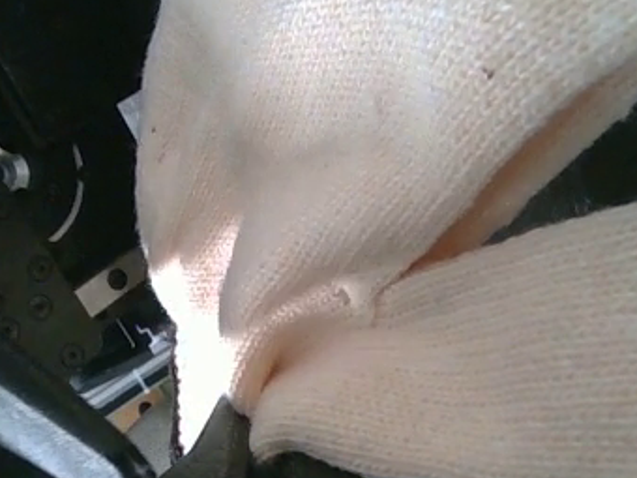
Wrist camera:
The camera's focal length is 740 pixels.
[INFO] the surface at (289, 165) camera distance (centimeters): 11.2
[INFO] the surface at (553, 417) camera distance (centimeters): 7.7
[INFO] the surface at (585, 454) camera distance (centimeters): 7.4
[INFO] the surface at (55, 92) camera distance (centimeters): 18.4
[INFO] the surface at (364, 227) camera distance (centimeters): 10.0
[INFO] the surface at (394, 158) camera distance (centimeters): 9.5
